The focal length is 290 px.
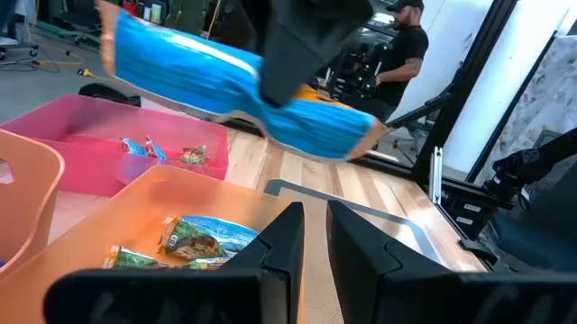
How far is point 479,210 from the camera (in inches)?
31.55

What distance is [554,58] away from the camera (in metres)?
2.46

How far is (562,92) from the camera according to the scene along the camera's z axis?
7.351ft

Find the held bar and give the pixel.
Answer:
[226,76]

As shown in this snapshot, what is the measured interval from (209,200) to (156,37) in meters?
0.28

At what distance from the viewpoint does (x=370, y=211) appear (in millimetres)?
552

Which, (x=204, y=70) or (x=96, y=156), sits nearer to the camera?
(x=204, y=70)

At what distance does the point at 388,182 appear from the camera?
73.3cm

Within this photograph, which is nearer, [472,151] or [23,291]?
[23,291]

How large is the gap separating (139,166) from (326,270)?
0.27 metres

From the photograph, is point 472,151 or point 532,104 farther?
point 472,151

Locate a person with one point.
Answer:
[401, 45]

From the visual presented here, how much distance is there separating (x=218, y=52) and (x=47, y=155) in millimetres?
186

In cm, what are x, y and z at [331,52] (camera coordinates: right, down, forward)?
(1.9, -5.4, 14.0)

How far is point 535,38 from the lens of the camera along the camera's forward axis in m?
2.74

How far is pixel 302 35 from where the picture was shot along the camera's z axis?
132 mm

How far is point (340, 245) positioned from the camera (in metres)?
0.09

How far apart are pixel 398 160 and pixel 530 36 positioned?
3.04 meters

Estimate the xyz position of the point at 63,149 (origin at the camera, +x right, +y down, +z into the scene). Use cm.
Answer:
(-25.8, -1.7, 32.8)

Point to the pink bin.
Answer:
[82,145]
